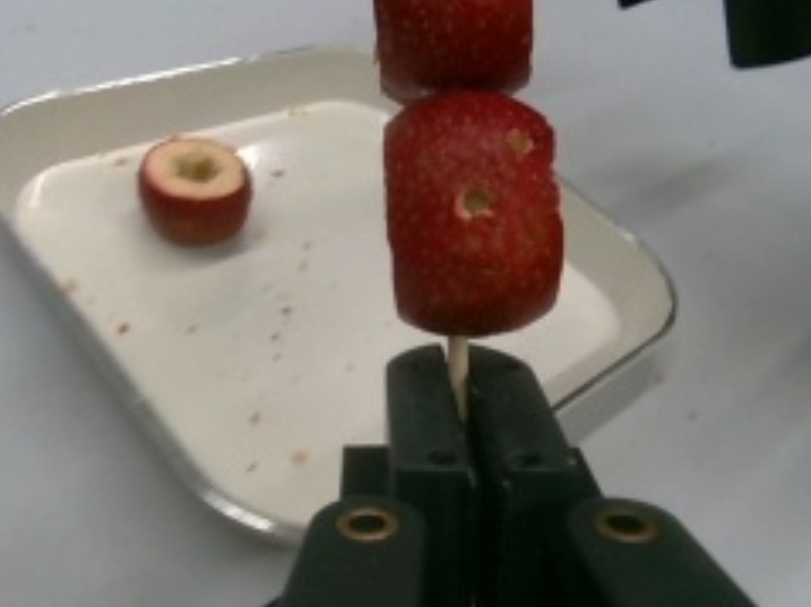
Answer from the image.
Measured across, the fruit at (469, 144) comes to 0.8 inches.
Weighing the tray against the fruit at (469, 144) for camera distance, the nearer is the fruit.
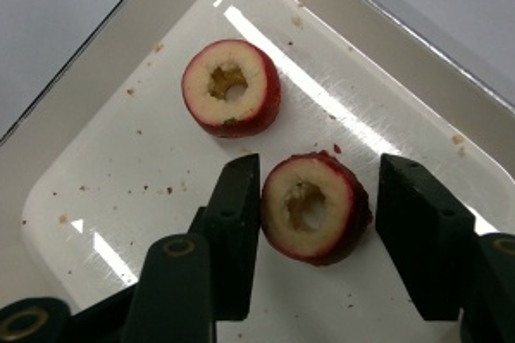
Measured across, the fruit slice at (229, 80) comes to 1.1 inches.
